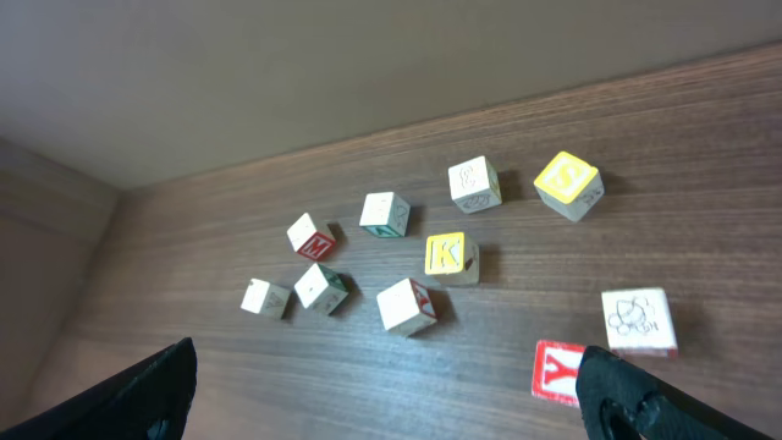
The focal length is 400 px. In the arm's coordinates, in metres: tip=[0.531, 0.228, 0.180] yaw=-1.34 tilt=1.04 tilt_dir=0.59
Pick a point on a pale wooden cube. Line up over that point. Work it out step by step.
Pale wooden cube: pixel (321, 291)
Going straight down, the gripper lands at: (551, 410)
Gap right in the image ≈ -0.164 m
Gap up in the image ≈ 0.095 m
Image right, in the arm's axes = (cos(yaw), sin(yaw)) = (cos(-1.34), sin(-1.34)) = (0.229, -0.973)
Image up, in the arm's axes = (-sin(yaw), cos(yaw)) = (0.973, 0.229)
Move = gap right · image right + gap up · image up = -0.164 · (0.229, -0.973) + 0.095 · (0.973, 0.229) = (0.055, 0.181) m
New position = tip + move = (0.531, 0.228) + (0.055, 0.181) = (0.586, 0.409) m
Distance to move = √(0.055² + 0.181²) = 0.189 m
Lined up already (within 0.02 m)? 0.189 ≥ 0.02, so no
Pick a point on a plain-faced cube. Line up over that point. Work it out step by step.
Plain-faced cube: pixel (408, 317)
Going straight down, the gripper lands at: (551, 410)
Gap right in the image ≈ -0.080 m
Gap up in the image ≈ 0.061 m
Image right, in the arm's axes = (cos(yaw), sin(yaw)) = (cos(-1.34), sin(-1.34)) = (0.229, -0.973)
Image up, in the arm's axes = (-sin(yaw), cos(yaw)) = (0.973, 0.229)
Move = gap right · image right + gap up · image up = -0.080 · (0.229, -0.973) + 0.061 · (0.973, 0.229) = (0.041, 0.092) m
New position = tip + move = (0.531, 0.228) + (0.041, 0.092) = (0.572, 0.320) m
Distance to move = √(0.041² + 0.092²) = 0.101 m
Lined up already (within 0.02 m)? 0.101 ≥ 0.02, so no
